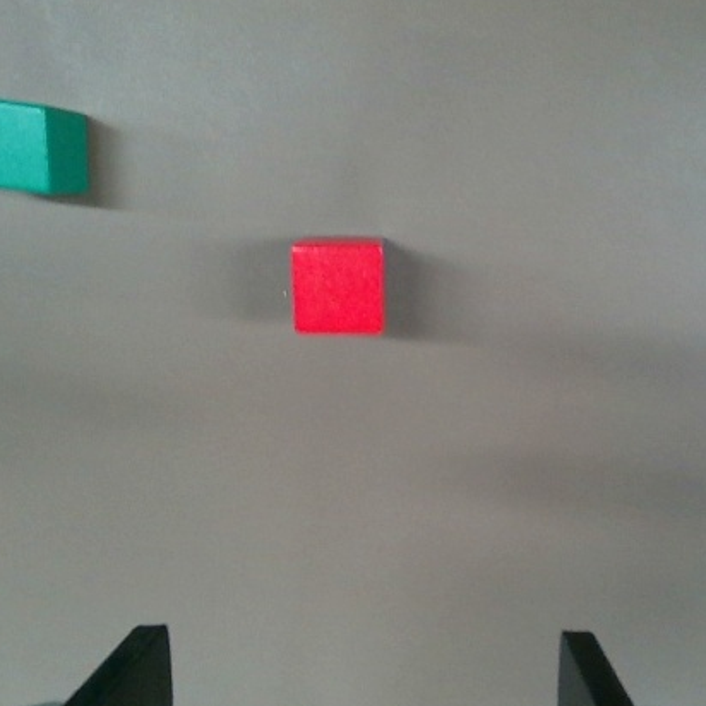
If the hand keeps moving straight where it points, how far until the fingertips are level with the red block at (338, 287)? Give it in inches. 8.6
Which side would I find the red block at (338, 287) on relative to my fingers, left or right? left
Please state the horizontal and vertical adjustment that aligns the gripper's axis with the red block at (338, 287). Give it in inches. 1.2 to the left; 4.0 up
